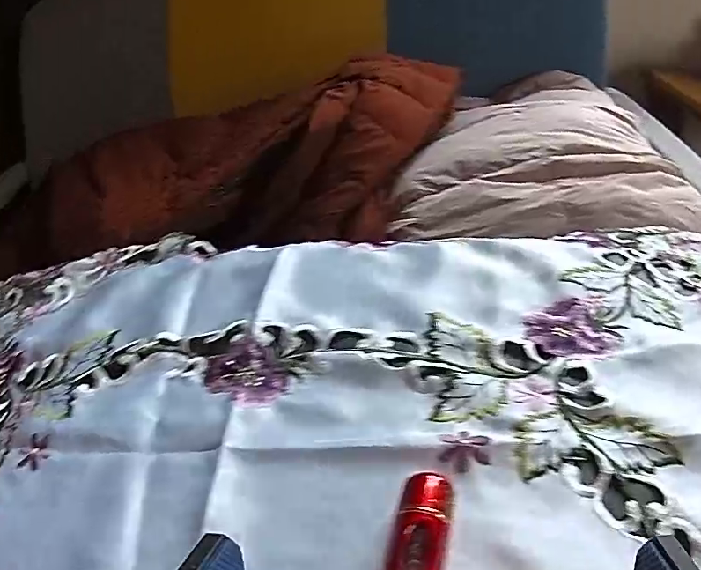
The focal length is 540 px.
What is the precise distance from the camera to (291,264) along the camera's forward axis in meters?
0.424

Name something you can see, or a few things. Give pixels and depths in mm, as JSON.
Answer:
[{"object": "red cylinder", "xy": [415, 551], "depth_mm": 205}]

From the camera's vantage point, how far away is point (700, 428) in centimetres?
25.4

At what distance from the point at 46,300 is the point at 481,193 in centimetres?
43.5

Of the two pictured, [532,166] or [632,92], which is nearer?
[532,166]

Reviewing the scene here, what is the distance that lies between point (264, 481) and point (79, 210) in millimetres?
585

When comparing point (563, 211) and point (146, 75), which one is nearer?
point (563, 211)

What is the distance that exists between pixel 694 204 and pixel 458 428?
39.6 centimetres

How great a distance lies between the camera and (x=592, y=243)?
434mm

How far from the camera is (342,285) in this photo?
0.402 metres

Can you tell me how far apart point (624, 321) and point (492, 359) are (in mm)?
106

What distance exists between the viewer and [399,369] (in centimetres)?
32.2

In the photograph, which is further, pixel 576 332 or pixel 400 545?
pixel 576 332

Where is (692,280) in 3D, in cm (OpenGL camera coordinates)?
(27.1, 1.4, -37.4)

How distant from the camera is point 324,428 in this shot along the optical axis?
291mm

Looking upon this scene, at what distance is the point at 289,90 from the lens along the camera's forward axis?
88.0 cm

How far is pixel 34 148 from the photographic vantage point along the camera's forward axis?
3.210 ft

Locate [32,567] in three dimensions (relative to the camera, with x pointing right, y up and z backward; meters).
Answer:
(-0.179, -0.137, -0.225)
